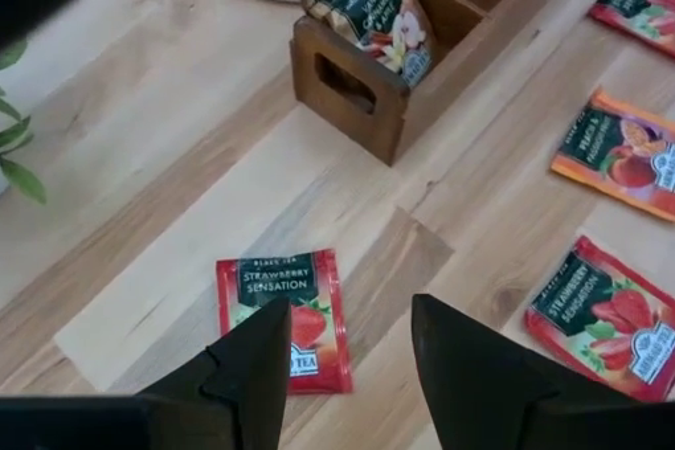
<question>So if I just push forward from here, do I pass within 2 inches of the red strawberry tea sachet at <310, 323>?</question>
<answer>No.</answer>
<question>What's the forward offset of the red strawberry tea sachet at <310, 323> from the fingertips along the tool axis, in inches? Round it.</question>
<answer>That'd be 4 inches.</answer>
